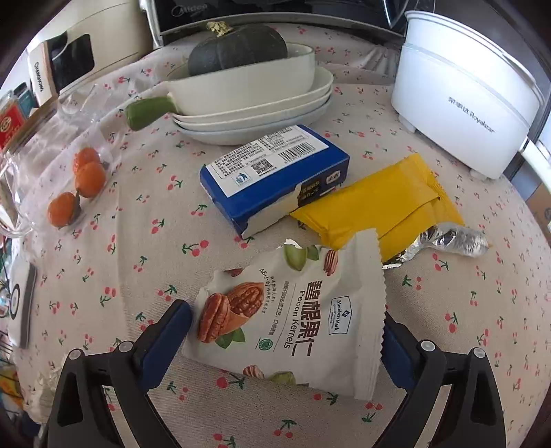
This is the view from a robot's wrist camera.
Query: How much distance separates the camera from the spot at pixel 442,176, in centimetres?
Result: 16.6 centimetres.
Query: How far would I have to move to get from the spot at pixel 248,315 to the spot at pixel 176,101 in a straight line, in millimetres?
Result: 182 millimetres.
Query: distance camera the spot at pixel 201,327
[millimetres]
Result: 98 millimetres.
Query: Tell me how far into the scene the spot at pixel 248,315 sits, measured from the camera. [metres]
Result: 0.100 metres.
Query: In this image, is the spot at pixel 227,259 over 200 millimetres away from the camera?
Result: No.
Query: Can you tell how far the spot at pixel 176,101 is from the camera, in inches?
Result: 5.6 inches.
